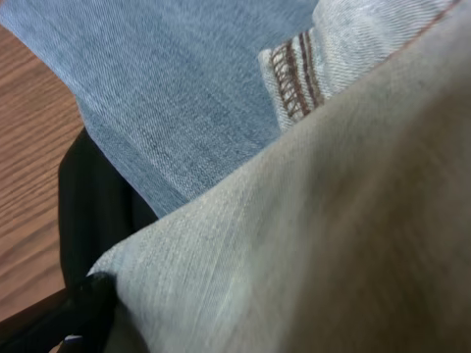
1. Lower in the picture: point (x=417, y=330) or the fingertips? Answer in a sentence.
Point (x=417, y=330) is lower in the picture.
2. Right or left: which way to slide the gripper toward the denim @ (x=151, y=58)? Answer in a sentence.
In the photo, the denim @ (x=151, y=58) is found to the left of the gripper.
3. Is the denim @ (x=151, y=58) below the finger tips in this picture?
No.
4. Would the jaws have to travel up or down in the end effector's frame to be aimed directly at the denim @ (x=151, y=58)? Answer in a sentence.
In gripper coordinates, the vertical direction toward the denim @ (x=151, y=58) is up.
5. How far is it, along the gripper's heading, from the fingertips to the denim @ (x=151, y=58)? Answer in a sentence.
The forward offset of the denim @ (x=151, y=58) from the gripper's fingertips along the gripper's pointing direction is 0.103 meters.
